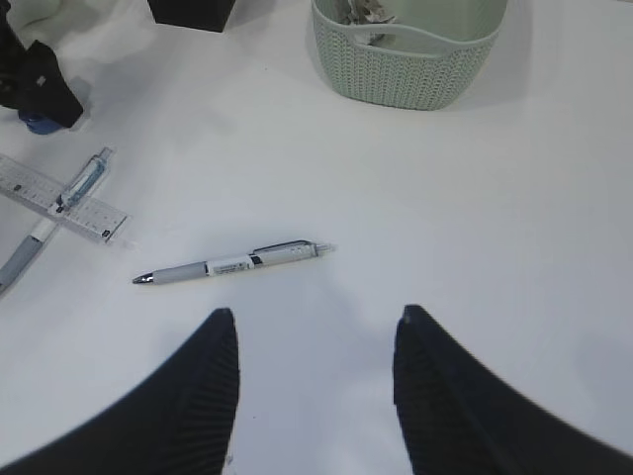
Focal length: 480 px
Guess how far pixel (x=486, y=303) is from the lens. Give it in centimeters. Answer in JSON.
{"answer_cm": 35.8}
Pixel (x=553, y=41) is further than pixel (x=58, y=229) by how much? Give it in centimeters. Answer in JSON.
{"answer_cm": 8.8}
camera distance: pixel (x=192, y=191) less than pixel (x=95, y=65)? Answer in JSON.
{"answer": true}
